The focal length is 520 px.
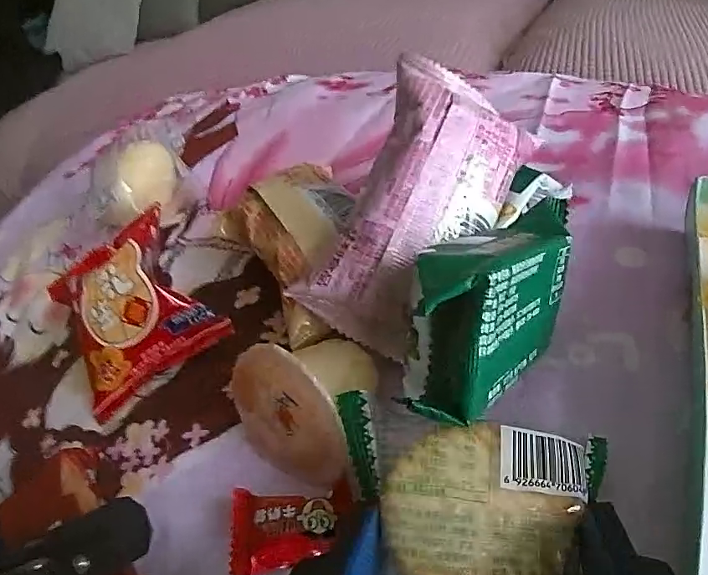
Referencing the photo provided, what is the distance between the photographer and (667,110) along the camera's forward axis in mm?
275

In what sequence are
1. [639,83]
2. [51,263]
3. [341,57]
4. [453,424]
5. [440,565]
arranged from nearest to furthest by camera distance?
[440,565] < [453,424] < [51,263] < [639,83] < [341,57]

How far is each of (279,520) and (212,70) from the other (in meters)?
0.57

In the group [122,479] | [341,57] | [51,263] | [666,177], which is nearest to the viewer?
[122,479]

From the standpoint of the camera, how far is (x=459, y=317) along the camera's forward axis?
0.12m

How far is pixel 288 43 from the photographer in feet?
1.89

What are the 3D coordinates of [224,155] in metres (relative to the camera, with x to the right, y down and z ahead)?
(-0.089, -0.089, 0.332)

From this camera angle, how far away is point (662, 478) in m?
0.12

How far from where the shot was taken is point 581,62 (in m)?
0.39

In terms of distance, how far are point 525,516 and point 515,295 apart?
57 millimetres

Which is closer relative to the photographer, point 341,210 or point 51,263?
point 341,210

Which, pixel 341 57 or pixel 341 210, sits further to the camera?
pixel 341 57

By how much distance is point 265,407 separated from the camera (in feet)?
0.51

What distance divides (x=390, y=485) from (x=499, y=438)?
31 mm

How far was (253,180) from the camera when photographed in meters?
0.30

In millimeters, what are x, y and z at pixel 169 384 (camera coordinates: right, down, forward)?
(-78, 37, 204)

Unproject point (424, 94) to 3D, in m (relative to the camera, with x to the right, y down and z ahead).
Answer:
(0.021, -0.067, 0.167)

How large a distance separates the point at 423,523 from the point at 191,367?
0.13 m

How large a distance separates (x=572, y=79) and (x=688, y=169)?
6.18 inches

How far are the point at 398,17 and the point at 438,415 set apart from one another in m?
0.59

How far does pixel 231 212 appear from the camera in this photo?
0.24 meters

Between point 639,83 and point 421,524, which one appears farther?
point 639,83

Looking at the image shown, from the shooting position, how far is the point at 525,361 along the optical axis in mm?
147
